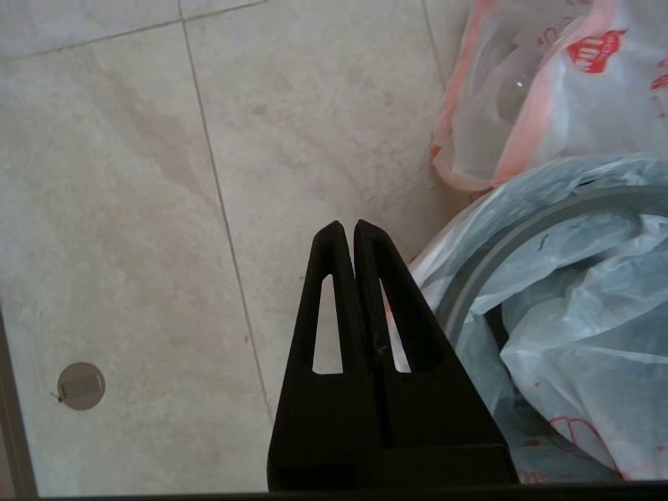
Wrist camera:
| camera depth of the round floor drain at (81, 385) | 563 mm. |
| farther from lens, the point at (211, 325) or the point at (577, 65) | The point at (211, 325). |
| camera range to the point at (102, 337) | 567 mm. |
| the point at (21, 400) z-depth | 563 mm. |
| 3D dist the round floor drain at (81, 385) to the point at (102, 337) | 67 mm. |
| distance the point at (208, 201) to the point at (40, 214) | 226 mm. |
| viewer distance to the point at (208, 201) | 577 mm. |
